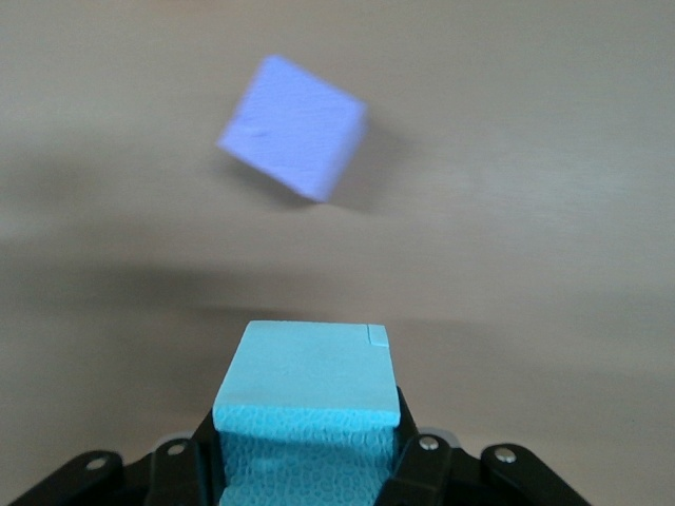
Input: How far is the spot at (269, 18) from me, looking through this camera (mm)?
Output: 284 millimetres
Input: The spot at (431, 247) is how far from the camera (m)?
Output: 0.283 metres
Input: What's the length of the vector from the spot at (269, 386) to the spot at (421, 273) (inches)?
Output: 7.0 inches
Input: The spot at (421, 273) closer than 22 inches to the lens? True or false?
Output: true
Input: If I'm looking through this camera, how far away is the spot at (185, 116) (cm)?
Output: 28.9 centimetres
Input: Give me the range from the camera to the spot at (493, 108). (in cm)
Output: 27.7 centimetres
